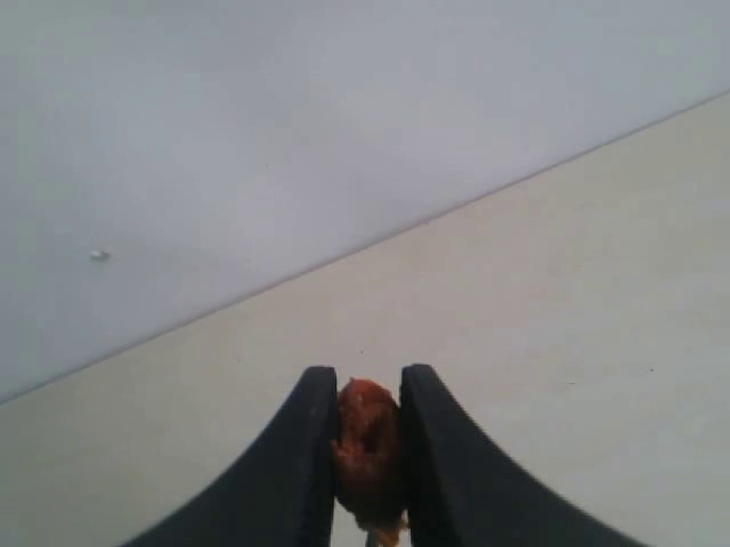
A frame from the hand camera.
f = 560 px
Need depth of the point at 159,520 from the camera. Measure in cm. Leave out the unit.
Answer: 46.8
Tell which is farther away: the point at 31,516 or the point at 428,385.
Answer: point at 31,516
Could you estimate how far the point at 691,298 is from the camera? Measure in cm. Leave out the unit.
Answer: 32.7
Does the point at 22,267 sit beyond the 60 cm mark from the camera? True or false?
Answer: false
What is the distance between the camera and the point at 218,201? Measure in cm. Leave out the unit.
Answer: 42.8
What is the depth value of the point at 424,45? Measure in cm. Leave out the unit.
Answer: 32.7
